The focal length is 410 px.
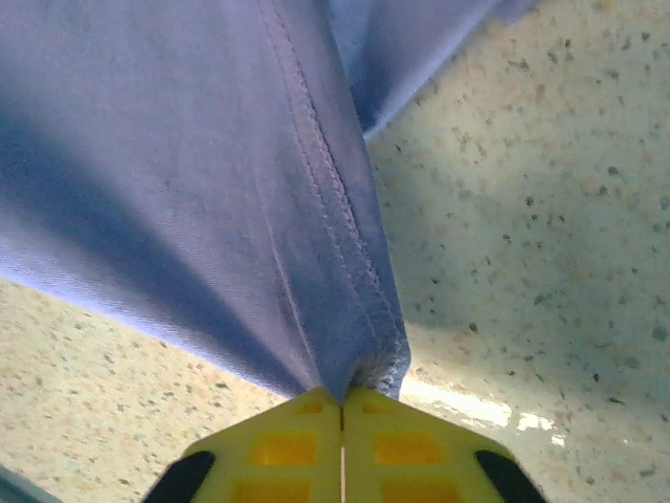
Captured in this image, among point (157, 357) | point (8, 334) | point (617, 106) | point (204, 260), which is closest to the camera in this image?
point (617, 106)

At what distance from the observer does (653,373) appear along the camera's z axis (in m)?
0.106

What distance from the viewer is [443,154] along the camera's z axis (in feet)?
0.401

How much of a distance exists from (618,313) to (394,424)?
2.96 inches

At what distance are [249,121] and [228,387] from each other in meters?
0.102

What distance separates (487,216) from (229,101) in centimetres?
9.0

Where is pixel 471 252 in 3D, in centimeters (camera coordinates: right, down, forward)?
(4.0, -0.1, 12.2)

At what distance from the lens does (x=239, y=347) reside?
0.447 ft

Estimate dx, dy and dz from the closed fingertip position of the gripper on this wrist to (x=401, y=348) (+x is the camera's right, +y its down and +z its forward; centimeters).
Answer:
(1.6, -1.0, 1.6)

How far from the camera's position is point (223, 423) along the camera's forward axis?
166mm

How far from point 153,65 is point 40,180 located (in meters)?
0.059

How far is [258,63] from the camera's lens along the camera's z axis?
12.4 centimetres

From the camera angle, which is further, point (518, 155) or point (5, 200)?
point (5, 200)

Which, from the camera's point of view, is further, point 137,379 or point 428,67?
point 137,379

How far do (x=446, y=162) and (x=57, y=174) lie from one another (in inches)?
5.49

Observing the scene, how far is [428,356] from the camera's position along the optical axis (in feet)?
0.426

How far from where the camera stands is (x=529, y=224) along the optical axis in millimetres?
115

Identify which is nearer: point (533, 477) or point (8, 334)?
point (533, 477)

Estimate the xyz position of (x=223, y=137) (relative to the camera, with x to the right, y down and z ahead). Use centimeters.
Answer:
(-3.8, -4.0, 13.7)

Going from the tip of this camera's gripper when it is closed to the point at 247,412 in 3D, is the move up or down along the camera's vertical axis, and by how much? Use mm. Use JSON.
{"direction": "down", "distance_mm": 28}

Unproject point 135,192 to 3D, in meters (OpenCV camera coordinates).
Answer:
(-0.072, -0.023, 0.147)

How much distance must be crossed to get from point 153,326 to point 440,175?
0.108 m

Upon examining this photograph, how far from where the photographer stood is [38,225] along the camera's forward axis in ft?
0.471

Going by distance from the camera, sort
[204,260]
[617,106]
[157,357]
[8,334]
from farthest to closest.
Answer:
1. [8,334]
2. [157,357]
3. [204,260]
4. [617,106]

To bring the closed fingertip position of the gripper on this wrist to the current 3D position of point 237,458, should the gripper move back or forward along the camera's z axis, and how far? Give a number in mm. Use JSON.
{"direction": "back", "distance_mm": 30}

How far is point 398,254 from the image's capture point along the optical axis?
0.429ft

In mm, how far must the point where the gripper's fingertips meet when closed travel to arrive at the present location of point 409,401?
49
